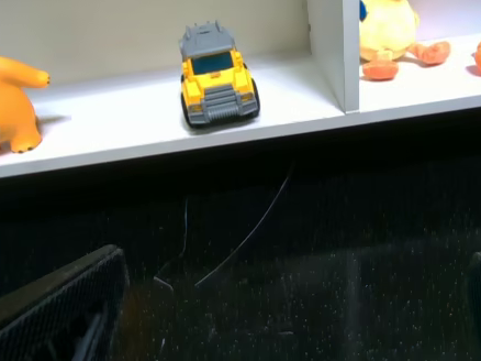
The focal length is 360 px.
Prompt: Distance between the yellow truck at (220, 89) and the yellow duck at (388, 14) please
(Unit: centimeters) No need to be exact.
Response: 18 cm

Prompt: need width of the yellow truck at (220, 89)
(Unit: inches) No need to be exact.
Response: 2 in

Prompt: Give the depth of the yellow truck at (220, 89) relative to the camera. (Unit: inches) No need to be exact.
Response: 11 in

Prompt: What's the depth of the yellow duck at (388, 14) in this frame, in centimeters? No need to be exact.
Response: 34 cm

